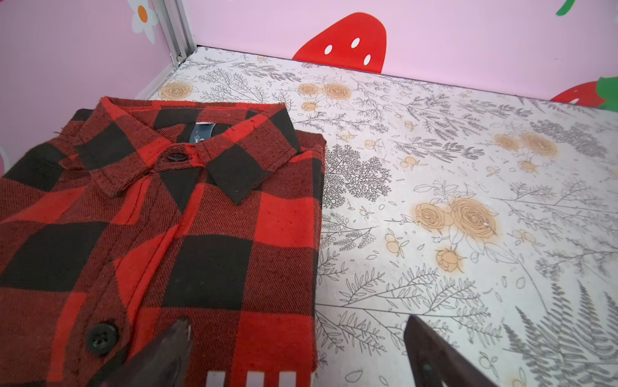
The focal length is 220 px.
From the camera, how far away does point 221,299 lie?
4.39 inches

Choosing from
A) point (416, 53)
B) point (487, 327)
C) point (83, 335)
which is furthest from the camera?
point (416, 53)

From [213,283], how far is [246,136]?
0.334ft

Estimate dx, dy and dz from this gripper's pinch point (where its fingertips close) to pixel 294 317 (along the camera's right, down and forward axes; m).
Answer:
(-0.003, 0.005, 0.014)

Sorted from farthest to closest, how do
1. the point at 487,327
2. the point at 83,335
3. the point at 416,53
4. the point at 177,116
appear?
the point at 416,53
the point at 177,116
the point at 487,327
the point at 83,335

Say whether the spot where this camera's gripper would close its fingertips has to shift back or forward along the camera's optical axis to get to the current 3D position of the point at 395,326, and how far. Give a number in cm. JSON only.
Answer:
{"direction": "forward", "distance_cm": 4.5}

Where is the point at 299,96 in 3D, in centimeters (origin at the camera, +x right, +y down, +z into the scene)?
(-0.4, -12.4, 28.2)

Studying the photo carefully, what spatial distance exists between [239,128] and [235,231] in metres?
0.080

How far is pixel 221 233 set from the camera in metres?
0.129

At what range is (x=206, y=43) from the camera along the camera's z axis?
37.8 cm

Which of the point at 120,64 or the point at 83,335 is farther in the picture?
the point at 120,64

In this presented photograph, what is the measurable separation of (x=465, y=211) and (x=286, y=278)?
173 mm

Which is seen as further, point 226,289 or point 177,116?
point 177,116

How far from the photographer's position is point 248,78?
11.88 inches

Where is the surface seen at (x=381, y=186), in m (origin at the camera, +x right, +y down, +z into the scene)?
(0.075, -0.010, 0.203)

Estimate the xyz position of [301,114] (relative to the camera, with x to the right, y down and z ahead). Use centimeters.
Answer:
(-0.2, -9.4, 25.9)

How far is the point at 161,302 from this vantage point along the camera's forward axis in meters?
0.106

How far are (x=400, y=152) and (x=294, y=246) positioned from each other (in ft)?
0.540

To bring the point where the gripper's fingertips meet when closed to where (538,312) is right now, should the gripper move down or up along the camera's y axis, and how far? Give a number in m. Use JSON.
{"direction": "down", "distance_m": 0.023}

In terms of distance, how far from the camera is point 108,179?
14.4 centimetres

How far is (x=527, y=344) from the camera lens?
13.8 centimetres

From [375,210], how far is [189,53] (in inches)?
16.07

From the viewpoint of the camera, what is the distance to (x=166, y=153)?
0.153m

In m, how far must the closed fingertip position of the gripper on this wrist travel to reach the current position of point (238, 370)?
0.036

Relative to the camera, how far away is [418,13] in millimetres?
296

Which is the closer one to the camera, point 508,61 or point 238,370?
point 238,370

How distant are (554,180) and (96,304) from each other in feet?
1.233
